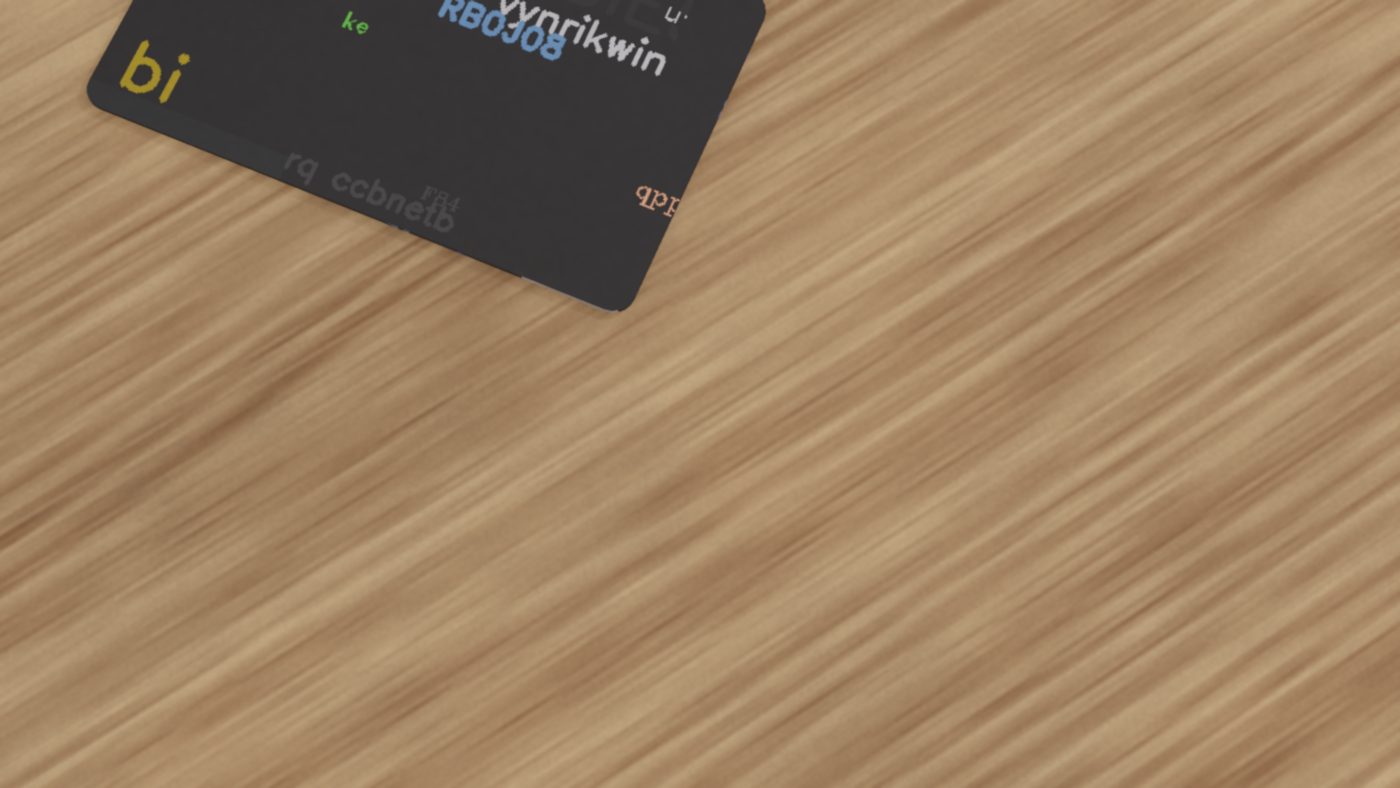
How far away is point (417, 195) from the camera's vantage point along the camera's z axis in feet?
1.267

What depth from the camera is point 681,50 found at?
394 mm

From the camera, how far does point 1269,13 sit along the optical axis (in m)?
0.396

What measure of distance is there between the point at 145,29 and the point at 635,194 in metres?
0.076

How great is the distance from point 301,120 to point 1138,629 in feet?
0.455

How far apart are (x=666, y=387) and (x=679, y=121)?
4.0cm

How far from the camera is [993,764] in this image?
360 millimetres

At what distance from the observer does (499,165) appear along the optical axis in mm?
388

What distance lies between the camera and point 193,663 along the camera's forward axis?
0.365 metres

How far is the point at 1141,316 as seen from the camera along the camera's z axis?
15.00 inches

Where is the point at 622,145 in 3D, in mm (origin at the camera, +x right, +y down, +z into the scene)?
(-11, -36, 389)

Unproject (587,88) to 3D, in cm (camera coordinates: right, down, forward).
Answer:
(-1.6, -4.4, 39.2)

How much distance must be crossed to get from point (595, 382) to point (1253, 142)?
0.101 m

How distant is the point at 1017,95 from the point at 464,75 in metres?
0.080

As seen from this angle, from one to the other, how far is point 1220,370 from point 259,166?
0.139 metres

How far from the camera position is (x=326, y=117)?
1.280 feet

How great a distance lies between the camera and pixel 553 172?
15.25 inches

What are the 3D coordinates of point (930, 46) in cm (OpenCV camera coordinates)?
(3.4, -5.1, 39.5)
